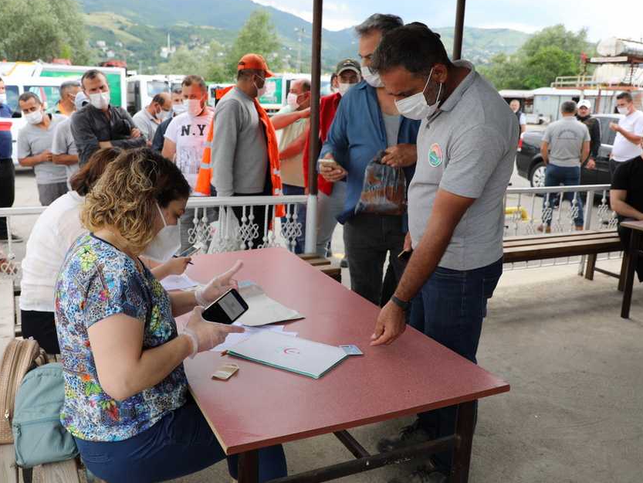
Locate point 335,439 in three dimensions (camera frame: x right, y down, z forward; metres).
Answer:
(0.07, 0.93, 2.78)

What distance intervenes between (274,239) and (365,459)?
8.83ft

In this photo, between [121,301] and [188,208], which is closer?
[121,301]

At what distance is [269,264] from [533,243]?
284cm

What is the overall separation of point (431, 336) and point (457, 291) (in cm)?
22

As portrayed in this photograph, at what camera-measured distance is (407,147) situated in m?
2.74

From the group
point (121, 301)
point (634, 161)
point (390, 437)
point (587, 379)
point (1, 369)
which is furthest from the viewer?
point (634, 161)

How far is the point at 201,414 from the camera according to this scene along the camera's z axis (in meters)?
1.70

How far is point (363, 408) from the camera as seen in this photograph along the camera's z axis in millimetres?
1531

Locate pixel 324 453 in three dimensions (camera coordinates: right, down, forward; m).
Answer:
(0.01, 0.96, 2.67)

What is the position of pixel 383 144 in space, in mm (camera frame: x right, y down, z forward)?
(306, -478, 2924)

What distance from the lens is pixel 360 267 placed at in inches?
123

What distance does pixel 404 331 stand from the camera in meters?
2.05

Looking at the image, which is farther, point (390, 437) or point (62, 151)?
point (62, 151)

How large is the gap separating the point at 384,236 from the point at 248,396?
61.9 inches

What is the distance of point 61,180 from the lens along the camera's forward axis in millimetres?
5486

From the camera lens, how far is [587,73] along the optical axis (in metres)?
52.2

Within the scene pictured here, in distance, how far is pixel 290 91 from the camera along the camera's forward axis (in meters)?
5.65

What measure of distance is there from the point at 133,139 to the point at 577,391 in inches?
148

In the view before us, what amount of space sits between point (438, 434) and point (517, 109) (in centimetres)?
1008

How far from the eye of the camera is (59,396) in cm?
176

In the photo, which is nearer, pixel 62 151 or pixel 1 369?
pixel 1 369

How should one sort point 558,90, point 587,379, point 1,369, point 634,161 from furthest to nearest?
1. point 558,90
2. point 634,161
3. point 587,379
4. point 1,369
